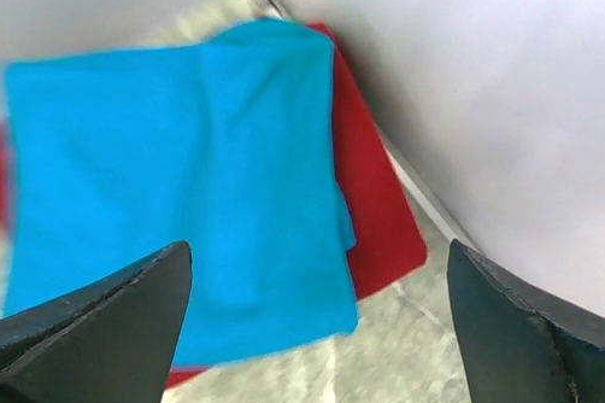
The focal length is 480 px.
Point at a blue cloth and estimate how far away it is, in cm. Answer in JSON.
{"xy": [199, 144], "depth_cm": 29.3}
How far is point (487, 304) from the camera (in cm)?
11.1
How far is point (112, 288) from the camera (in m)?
0.105
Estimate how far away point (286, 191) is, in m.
0.299
